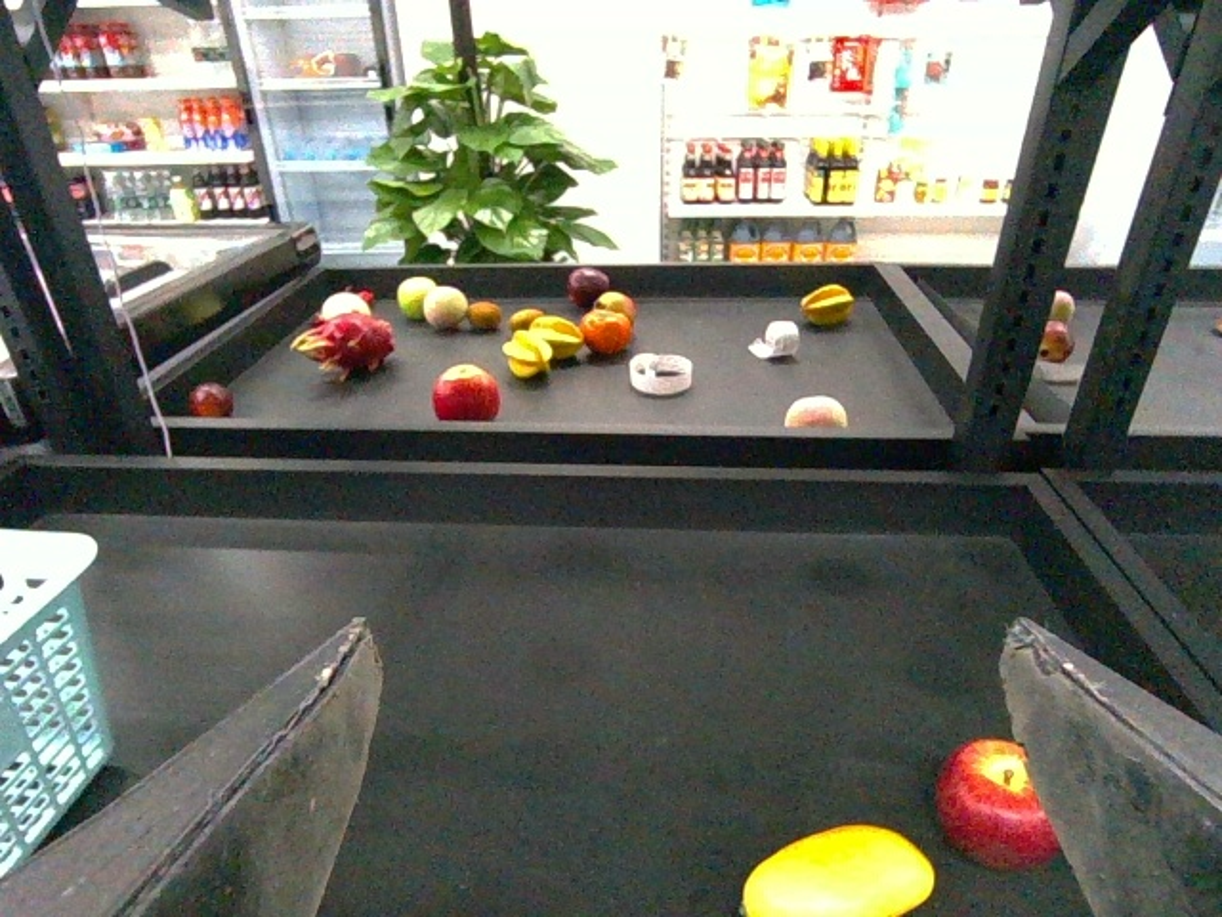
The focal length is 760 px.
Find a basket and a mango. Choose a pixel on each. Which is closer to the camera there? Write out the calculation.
Basket: at (58, 744), depth ≈ 51.6 cm
Mango: at (854, 870), depth ≈ 46.1 cm
Compare the depths: 46.1 < 51.6
Closer: mango
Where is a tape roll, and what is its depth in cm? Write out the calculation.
Location: (659, 373)
Edges: (630, 373), (691, 377)
Size in the image = √((691 - 630)² + (377 - 373)²) = 61 px
Actual size ≈ 9.3 cm
Distance from the camera = focal length · actual size / size in the image = 760 · 9.3 / 61 = 115.9 cm
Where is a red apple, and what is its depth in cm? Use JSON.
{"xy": [990, 812], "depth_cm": 48.4}
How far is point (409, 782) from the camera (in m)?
0.58
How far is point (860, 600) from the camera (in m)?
0.74
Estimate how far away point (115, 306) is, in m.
1.06
